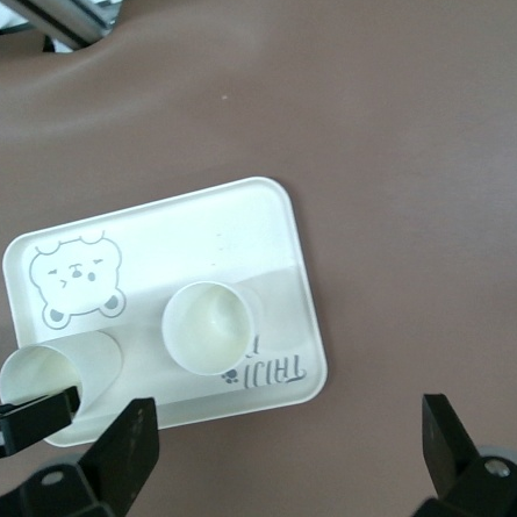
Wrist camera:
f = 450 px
As the camera sees it, are both 'the gripper isn't left of the cup' and 'the cup isn't right of the gripper' true?
(A) no
(B) yes
-> B
If the robot's rightward approach in the camera view was meant to end in line with the cup, which error did it make, stopped short or overshot?
(A) stopped short
(B) overshot
-> B
